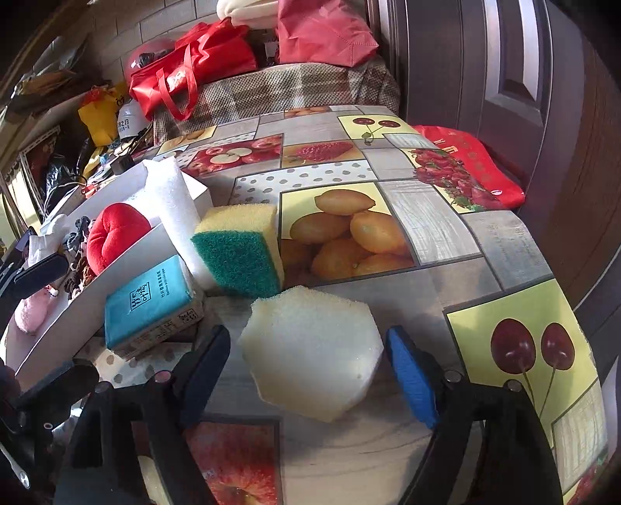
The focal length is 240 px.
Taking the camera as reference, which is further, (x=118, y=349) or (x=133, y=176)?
(x=133, y=176)

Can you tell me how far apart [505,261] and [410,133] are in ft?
0.927

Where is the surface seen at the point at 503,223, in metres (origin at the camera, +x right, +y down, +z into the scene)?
(0.180, -0.037, 0.164)

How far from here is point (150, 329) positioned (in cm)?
11.9

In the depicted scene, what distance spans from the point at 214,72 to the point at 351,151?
0.521 m

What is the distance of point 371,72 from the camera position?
444mm

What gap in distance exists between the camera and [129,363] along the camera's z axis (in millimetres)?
124

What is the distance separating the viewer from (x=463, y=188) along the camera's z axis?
0.681ft

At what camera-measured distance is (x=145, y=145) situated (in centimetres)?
63.0

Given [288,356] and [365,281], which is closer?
[288,356]

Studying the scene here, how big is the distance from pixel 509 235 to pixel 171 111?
79.1 cm

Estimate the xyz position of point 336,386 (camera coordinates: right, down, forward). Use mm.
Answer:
(12, 52, 92)

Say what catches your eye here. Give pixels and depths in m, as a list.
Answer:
- pale sponge [313,351]: 0.099 m
- table [446,233]: 0.169 m

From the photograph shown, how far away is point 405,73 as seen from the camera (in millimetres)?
457

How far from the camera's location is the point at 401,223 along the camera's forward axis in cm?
18.4

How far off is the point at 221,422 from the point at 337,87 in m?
0.662

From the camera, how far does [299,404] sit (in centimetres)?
9.4

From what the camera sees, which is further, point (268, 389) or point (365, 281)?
point (365, 281)
